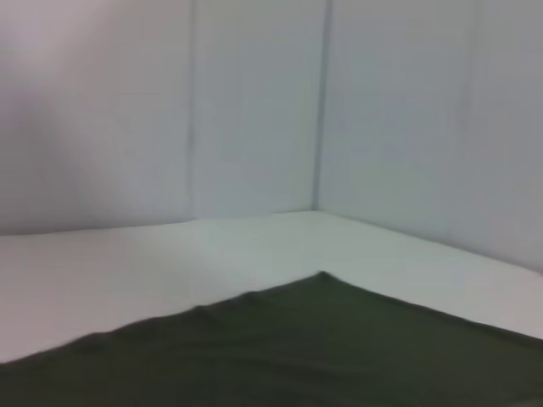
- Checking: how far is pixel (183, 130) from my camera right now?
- 106.0 centimetres
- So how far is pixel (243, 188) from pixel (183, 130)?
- 20.7 centimetres
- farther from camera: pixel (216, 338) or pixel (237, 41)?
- pixel (237, 41)
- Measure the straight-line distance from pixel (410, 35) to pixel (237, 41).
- 36.1 centimetres
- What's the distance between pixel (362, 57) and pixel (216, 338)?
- 84.8 centimetres
